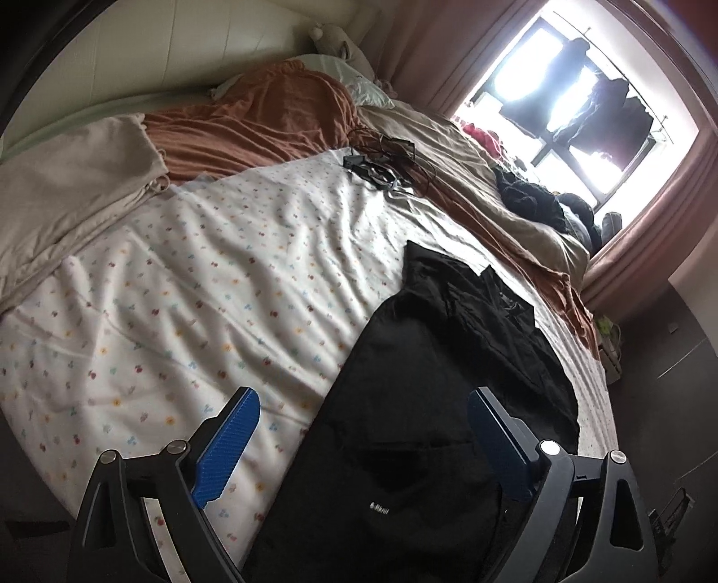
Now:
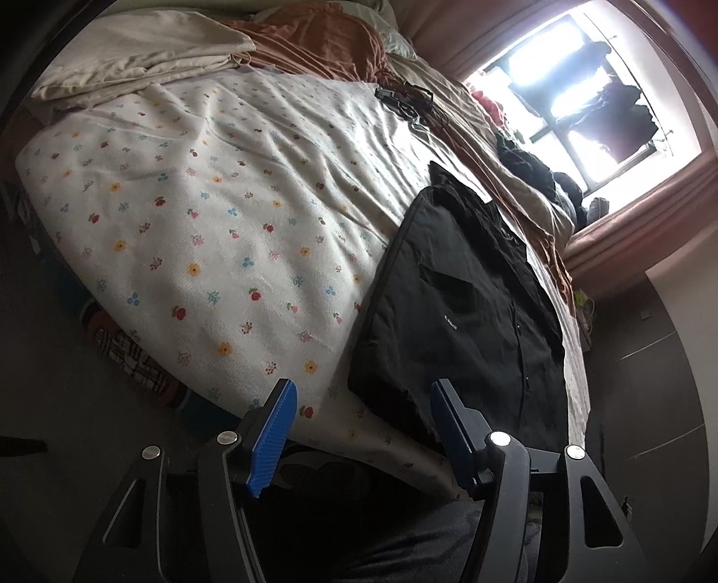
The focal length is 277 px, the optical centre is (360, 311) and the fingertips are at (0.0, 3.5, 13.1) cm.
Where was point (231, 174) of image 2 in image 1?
[128, 390]
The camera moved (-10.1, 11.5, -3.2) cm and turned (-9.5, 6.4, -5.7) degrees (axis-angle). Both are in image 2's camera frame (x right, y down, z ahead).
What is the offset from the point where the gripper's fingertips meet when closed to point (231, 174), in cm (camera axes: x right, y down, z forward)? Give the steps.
Same point in image 1: (128, 390)
Lens distortion: too large to triangulate
Depth by eye ≈ 16.1 cm
Right of the camera ≈ -9.1 cm
Down from the camera ≈ -9.6 cm
Offset = (right, down, depth) − fingertips = (-9.1, -9.6, 16.1) − (0.0, 3.5, 13.1) = (-9.1, -13.1, 3.0) cm
Between the fingers? no
